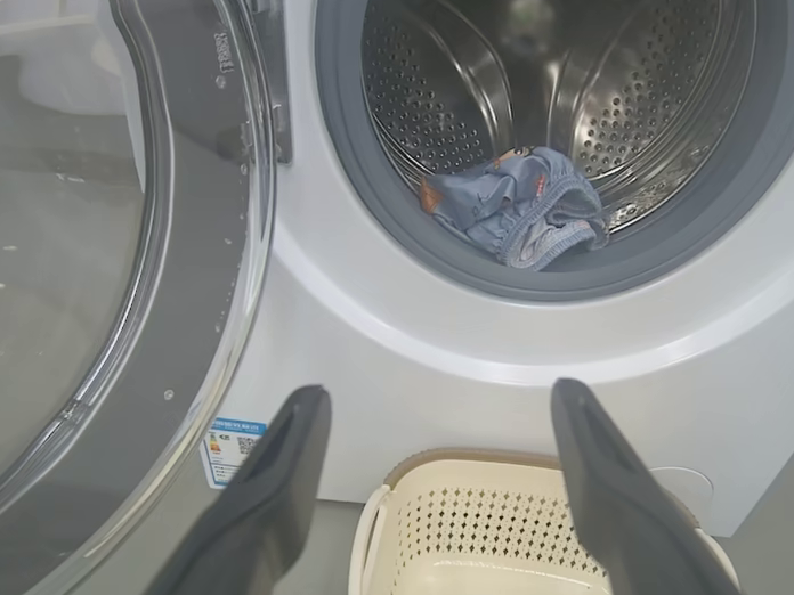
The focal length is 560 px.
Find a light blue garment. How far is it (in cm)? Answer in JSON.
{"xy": [519, 204], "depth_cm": 43.9}
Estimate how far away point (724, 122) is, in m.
0.409
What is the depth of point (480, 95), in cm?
67.2
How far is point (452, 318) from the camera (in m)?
0.468
